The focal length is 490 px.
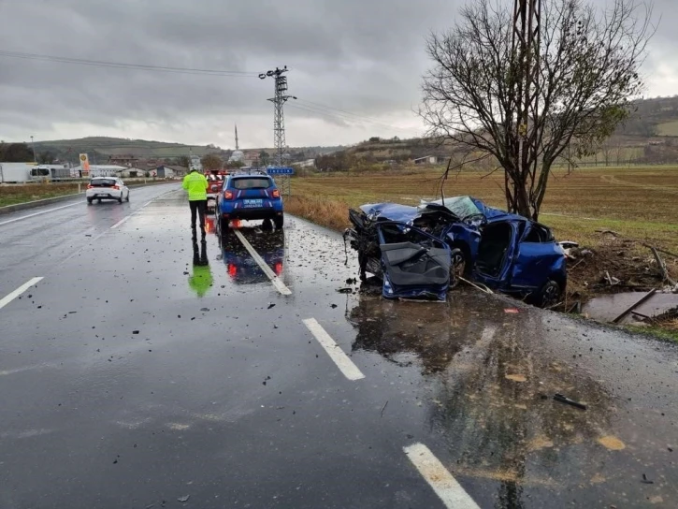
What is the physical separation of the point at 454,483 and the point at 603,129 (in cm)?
980

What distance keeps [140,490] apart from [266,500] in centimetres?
75

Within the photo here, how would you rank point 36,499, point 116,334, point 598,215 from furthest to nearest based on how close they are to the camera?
point 598,215 > point 116,334 > point 36,499

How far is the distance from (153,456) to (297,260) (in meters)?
7.05

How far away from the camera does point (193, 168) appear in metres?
14.0

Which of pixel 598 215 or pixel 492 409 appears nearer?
pixel 492 409

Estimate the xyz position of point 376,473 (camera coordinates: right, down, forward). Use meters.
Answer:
(0.23, 1.34, 2.97)

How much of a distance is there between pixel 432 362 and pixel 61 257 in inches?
344

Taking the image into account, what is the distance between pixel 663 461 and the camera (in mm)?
3104

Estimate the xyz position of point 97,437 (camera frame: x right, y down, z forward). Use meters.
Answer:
(-1.68, 1.27, 3.39)

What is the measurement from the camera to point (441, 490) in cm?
282

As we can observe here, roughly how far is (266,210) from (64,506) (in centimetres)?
1213

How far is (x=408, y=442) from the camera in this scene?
332 centimetres

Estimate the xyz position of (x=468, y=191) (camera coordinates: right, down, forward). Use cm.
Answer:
(1291, -631, 4871)

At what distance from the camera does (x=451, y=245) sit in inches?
329

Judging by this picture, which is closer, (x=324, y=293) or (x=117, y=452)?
(x=117, y=452)

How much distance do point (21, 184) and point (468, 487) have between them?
72.9 metres

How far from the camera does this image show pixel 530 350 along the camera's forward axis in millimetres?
5084

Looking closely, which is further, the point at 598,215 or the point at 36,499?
the point at 598,215

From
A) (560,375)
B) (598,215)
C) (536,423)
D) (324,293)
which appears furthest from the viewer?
(598,215)

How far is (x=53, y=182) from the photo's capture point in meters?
66.2

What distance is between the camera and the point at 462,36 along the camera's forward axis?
10.8 metres

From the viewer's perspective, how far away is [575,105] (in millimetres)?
10214
